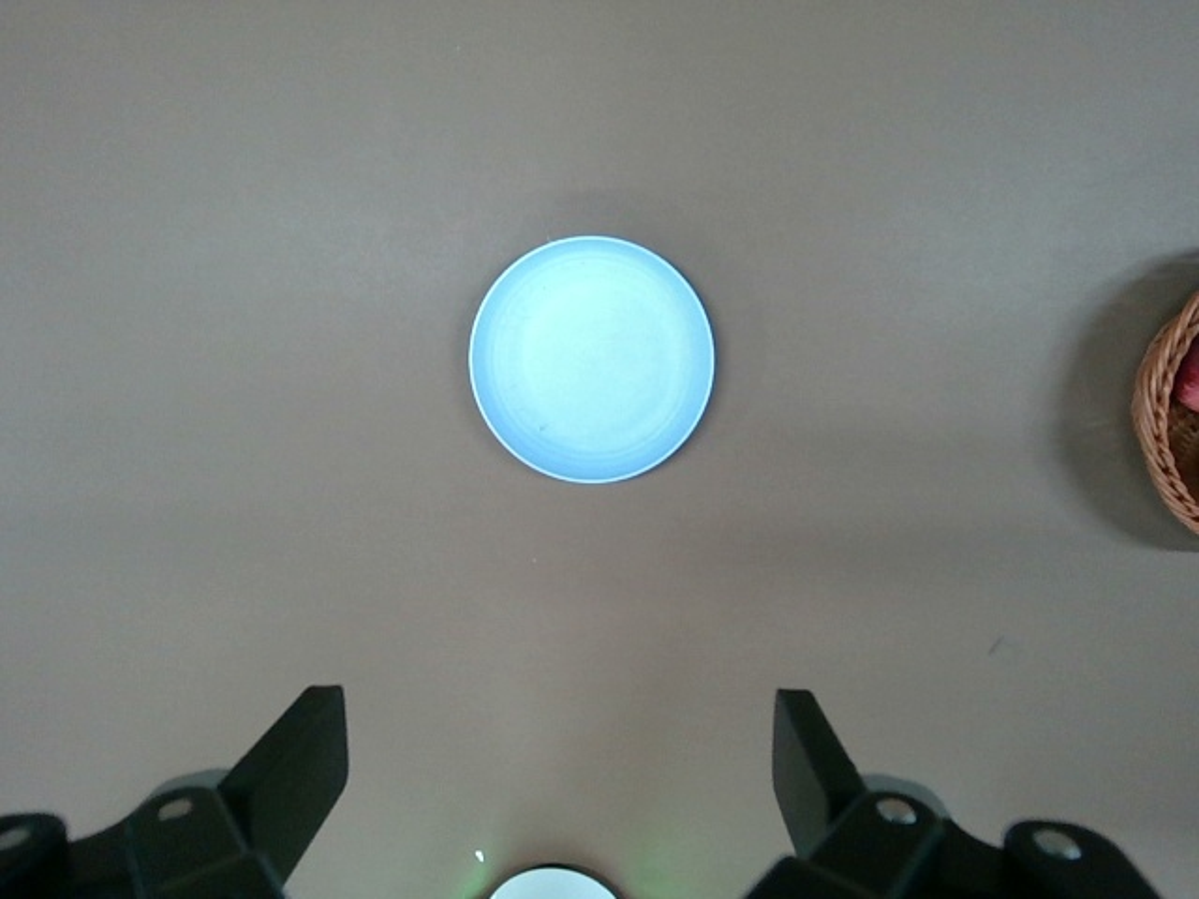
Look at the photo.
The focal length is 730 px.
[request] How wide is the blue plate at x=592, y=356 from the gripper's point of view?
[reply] ~19.7 cm
